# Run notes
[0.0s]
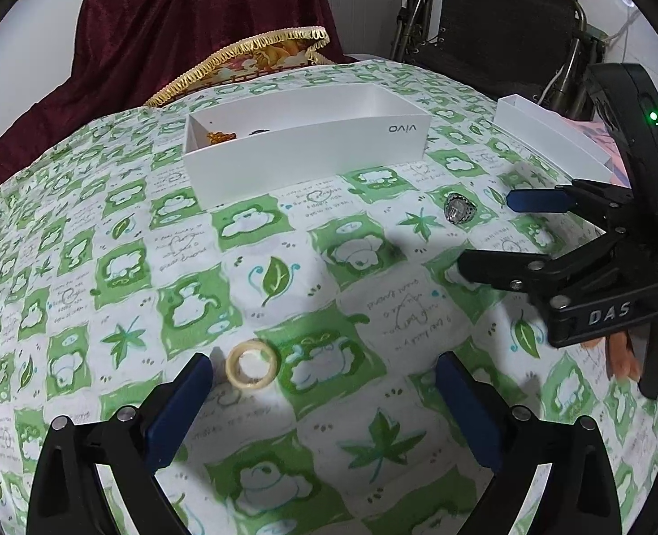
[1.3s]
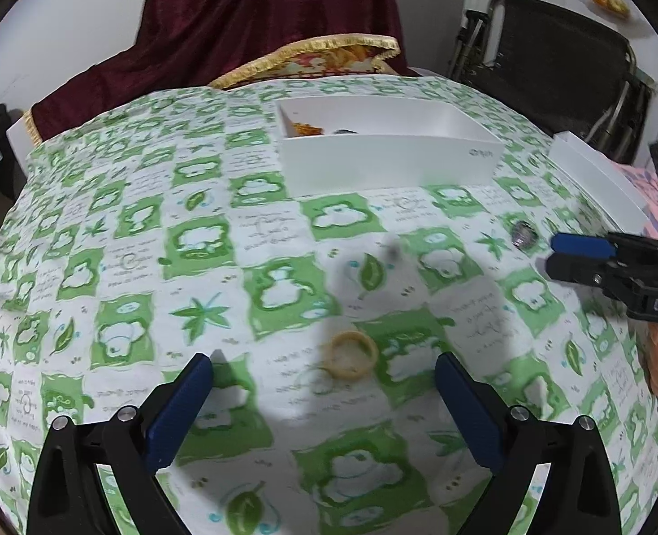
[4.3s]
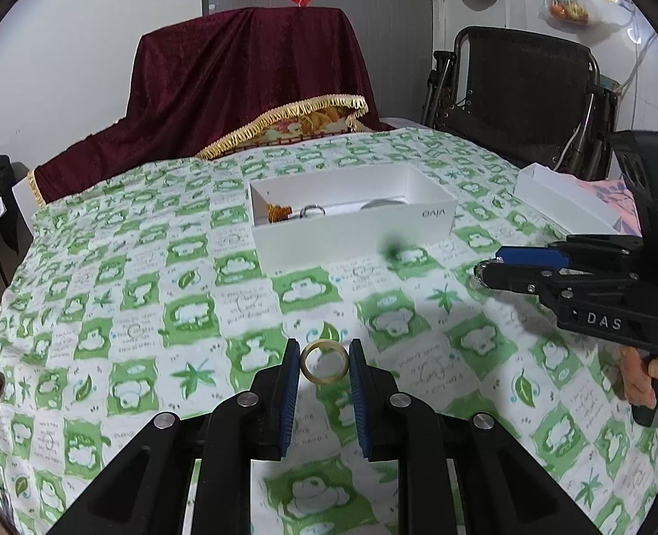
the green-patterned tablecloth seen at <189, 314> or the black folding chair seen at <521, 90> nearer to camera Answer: The green-patterned tablecloth.
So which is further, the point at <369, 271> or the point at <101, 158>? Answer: The point at <101, 158>.
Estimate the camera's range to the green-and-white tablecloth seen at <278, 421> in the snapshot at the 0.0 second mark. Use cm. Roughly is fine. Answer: About 10 centimeters.
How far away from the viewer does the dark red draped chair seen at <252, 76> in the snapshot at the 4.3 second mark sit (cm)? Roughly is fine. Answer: About 40 centimeters.
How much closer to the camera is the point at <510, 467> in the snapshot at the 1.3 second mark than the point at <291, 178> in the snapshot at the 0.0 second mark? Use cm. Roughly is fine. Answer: 14 centimeters.
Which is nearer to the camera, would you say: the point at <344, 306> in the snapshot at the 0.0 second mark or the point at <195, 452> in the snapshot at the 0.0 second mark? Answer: The point at <195, 452> in the snapshot at the 0.0 second mark.
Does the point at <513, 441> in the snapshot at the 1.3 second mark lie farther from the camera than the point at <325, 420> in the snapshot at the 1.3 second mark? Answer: No.
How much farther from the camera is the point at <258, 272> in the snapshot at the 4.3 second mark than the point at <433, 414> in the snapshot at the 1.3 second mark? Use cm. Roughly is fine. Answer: 13 centimeters.
